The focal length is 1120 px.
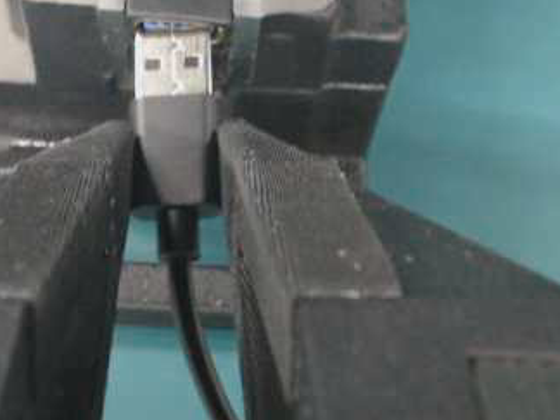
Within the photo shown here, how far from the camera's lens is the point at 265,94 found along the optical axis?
20.6 centimetres

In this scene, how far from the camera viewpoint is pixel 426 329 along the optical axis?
0.09 metres

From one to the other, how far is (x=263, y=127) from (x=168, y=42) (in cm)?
5.4

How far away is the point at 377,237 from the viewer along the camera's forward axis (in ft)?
0.35

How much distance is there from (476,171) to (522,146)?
0.52 inches

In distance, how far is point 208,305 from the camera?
8.34 inches

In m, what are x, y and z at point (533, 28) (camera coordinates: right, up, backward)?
(0.059, 0.042, -0.266)

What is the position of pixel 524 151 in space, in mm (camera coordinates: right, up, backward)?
(53, 13, -248)

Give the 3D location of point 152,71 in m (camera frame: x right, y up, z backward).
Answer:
(-0.019, 0.020, -0.165)

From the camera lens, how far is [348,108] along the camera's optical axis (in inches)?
8.41

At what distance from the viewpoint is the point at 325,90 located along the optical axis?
208 millimetres

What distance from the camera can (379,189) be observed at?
0.24 metres

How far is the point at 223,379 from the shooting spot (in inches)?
8.43

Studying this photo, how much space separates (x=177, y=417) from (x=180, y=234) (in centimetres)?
5.6

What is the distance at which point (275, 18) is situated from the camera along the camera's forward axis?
0.18 m

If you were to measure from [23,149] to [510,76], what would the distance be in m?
0.11
